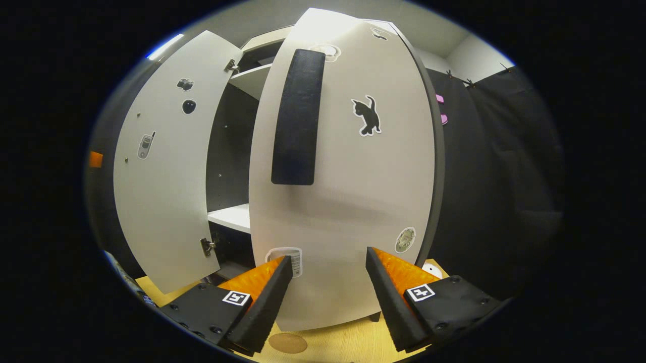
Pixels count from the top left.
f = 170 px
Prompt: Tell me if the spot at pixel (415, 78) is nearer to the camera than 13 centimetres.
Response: Nope.

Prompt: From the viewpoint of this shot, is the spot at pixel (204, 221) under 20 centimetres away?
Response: Nope.

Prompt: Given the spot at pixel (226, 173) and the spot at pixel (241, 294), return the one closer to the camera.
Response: The spot at pixel (241, 294).

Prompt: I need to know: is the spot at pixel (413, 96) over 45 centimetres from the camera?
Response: Nope.

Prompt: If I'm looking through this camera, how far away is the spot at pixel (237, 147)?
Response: 45.1 centimetres.

